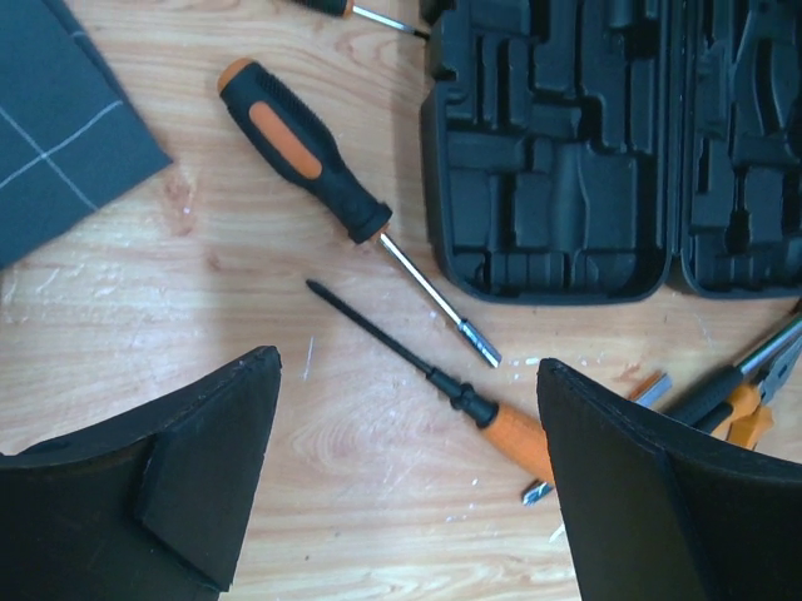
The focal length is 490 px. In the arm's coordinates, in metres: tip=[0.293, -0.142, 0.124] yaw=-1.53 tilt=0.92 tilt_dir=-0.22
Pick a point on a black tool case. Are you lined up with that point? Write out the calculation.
Black tool case: at (610, 143)
Going straight down, the gripper lands at: (339, 338)
Offset right in the image ≈ 0.145 m
Offset up in the image ≈ 0.112 m
Image right, in the arm's axes = (cos(yaw), sin(yaw)) = (cos(-1.53), sin(-1.53)) = (0.041, -0.999)
Image up, in the arm's axes = (-sin(yaw), cos(yaw)) = (0.999, 0.041)
Move = offset right × image right + offset up × image up = 0.145 × (0.041, -0.999) + 0.112 × (0.999, 0.041) = (0.118, -0.140) m
Target = tip + move = (0.293, -0.142) + (0.118, -0.140) = (0.411, -0.282) m
Distance to move = √(0.118² + (-0.140)²) = 0.183 m
Lined up (within 0.02 m)? 0.183 ≥ 0.02, so no
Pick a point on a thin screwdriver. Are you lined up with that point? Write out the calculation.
Thin screwdriver: at (288, 134)
Going straight down, the gripper lands at: (339, 338)
Offset right in the image ≈ -0.031 m
Offset up in the image ≈ 0.091 m
Image right, in the arm's axes = (cos(yaw), sin(yaw)) = (cos(-1.53), sin(-1.53)) = (0.041, -0.999)
Image up, in the arm's axes = (-sin(yaw), cos(yaw)) = (0.999, 0.041)
Move = offset right × image right + offset up × image up = -0.031 × (0.041, -0.999) + 0.091 × (0.999, 0.041) = (0.090, 0.035) m
Target = tip + move = (0.293, -0.142) + (0.090, 0.035) = (0.383, -0.107) m
Distance to move = √(0.090² + 0.035²) = 0.097 m
Lined up (within 0.02 m)? 0.097 ≥ 0.02, so no
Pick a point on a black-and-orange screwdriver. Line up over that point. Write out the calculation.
Black-and-orange screwdriver: at (394, 24)
Going straight down, the gripper lands at: (339, 338)
Offset right in the image ≈ 0.023 m
Offset up in the image ≈ 0.164 m
Image right, in the arm's axes = (cos(yaw), sin(yaw)) = (cos(-1.53), sin(-1.53)) = (0.041, -0.999)
Image up, in the arm's axes = (-sin(yaw), cos(yaw)) = (0.999, 0.041)
Move = offset right × image right + offset up × image up = 0.023 × (0.041, -0.999) + 0.164 × (0.999, 0.041) = (0.165, -0.016) m
Target = tip + move = (0.293, -0.142) + (0.165, -0.016) = (0.458, -0.158) m
Distance to move = √(0.165² + (-0.016)²) = 0.166 m
Lined up already (within 0.02 m)? 0.166 ≥ 0.02, so no
